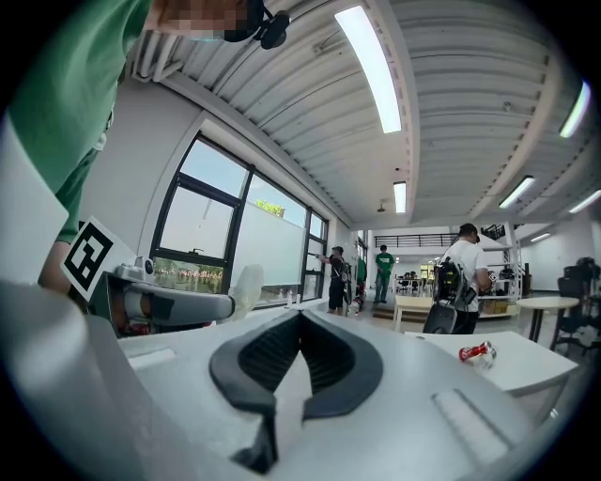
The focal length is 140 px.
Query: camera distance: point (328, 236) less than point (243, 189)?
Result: no
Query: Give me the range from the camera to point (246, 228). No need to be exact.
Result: 2.0 m
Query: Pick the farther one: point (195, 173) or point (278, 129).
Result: point (278, 129)
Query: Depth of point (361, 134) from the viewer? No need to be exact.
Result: 1.5 m
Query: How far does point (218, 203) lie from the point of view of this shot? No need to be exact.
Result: 1.6 m
